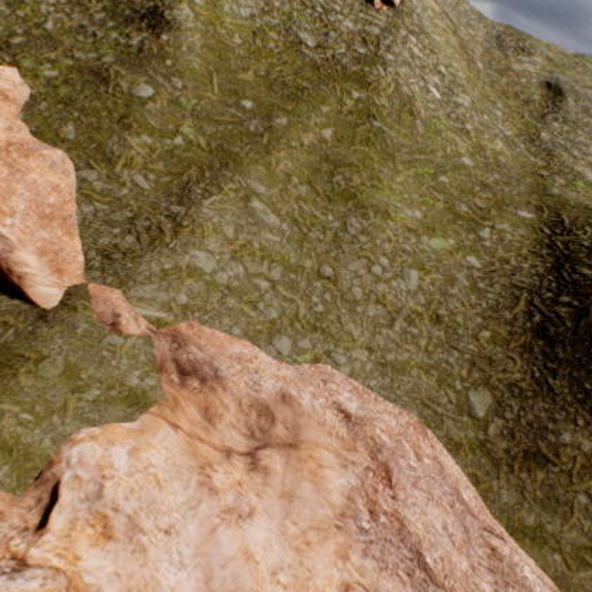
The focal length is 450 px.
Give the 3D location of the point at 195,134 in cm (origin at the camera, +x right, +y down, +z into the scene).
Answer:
(-615, -1006, 2796)

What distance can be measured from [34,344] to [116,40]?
23.1 metres

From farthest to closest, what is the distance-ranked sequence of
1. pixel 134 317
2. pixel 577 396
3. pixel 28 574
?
1. pixel 577 396
2. pixel 134 317
3. pixel 28 574

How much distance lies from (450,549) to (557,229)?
72.4 feet

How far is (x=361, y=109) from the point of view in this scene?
32793 mm

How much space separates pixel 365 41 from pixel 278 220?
73.9 ft

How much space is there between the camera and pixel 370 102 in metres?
33.4

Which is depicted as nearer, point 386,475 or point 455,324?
point 386,475

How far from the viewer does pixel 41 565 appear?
13737 millimetres

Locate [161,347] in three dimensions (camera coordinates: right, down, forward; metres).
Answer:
(-5.57, 2.09, 19.51)

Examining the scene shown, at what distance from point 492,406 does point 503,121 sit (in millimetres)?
32566

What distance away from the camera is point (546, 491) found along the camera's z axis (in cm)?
2019

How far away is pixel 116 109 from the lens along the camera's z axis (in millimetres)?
27548

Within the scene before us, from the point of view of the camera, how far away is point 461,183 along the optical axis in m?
32.1

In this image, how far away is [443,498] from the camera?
1831 centimetres

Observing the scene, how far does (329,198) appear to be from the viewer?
89.3ft

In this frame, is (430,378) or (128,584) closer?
(128,584)

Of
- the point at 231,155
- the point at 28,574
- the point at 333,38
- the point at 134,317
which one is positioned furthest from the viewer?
the point at 333,38

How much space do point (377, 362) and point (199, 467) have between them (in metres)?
9.70

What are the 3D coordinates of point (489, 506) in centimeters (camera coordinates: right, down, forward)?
(856, 920, 1971)

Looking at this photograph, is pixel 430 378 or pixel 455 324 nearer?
pixel 430 378

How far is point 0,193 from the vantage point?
21.1 meters

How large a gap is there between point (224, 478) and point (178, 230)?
1222 cm
